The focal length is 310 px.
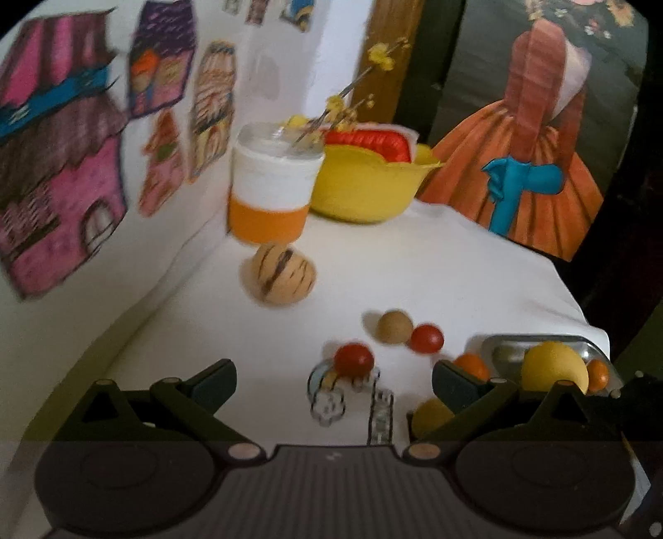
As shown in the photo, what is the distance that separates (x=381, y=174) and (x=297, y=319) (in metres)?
0.177

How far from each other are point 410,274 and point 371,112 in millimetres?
304

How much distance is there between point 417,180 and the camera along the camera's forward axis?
335mm

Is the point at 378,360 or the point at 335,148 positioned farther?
the point at 335,148

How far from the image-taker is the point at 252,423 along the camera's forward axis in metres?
0.153

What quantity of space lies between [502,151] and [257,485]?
2.682 feet

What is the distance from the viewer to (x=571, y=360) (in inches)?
6.81

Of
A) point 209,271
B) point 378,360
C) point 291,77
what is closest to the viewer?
point 378,360

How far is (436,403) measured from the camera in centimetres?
16.5

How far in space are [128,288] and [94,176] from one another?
6.7 centimetres

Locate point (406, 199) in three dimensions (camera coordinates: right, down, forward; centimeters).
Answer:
(8.9, -10.8, 36.1)

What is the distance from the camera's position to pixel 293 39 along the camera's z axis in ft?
0.916

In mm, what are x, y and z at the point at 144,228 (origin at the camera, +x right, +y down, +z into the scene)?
(-104, -32, 144)

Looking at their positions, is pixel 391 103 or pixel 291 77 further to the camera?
pixel 391 103

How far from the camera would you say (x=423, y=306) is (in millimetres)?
277

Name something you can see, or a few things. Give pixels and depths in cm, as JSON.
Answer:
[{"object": "red cherry tomato", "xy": [353, 360], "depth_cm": 18.6}, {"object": "orange-and-white jar", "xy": [272, 187], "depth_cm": 24.9}, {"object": "striped melon", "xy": [284, 274], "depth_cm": 20.6}, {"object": "yellow bowl", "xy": [369, 187], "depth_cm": 31.8}]

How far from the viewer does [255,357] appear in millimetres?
190

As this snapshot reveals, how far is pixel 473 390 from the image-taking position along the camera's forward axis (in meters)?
0.098
